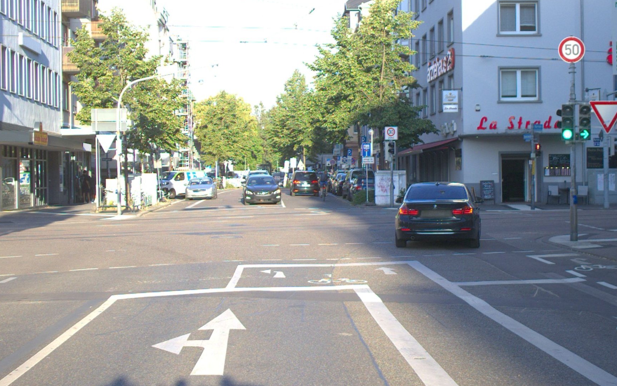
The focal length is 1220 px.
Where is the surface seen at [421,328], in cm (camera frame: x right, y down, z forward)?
(115, 137, 1243)

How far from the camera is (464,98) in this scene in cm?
5685

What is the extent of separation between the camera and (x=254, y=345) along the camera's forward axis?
10885mm

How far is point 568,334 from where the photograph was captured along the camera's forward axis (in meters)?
12.2

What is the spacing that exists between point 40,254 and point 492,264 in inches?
352

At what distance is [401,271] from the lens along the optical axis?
19681mm

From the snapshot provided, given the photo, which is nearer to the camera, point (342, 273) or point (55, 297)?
point (55, 297)

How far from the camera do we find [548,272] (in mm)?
19831

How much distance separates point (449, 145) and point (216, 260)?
44937mm

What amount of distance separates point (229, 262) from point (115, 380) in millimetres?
11512

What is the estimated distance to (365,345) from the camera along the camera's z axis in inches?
441

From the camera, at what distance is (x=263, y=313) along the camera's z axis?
43.8ft

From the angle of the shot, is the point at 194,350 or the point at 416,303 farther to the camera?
the point at 416,303

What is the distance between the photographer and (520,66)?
188 ft

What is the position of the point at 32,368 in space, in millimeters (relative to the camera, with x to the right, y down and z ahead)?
(-2241, 1418, 9903)

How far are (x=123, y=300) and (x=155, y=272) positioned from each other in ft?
14.4

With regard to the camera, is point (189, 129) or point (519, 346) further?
point (189, 129)

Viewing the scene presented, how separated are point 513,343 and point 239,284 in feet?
20.1

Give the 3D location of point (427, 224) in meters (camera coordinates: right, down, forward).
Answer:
(2.46, 0.64, 25.17)

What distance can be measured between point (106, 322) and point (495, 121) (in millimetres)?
45223

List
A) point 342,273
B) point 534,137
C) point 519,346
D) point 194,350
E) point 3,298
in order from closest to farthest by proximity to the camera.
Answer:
point 194,350, point 519,346, point 3,298, point 342,273, point 534,137

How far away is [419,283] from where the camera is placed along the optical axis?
17.7 meters

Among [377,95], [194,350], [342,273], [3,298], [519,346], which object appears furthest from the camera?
[377,95]
